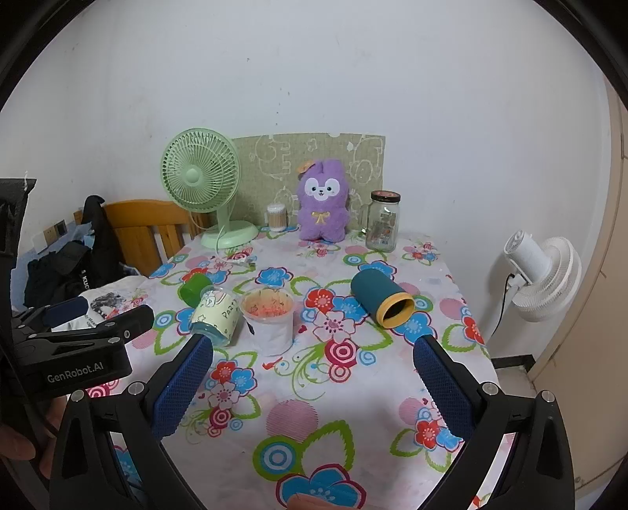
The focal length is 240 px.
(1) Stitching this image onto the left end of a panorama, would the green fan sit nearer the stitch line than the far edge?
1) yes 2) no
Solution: 2) no
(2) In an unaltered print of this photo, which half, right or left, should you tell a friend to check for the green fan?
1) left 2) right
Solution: 1) left
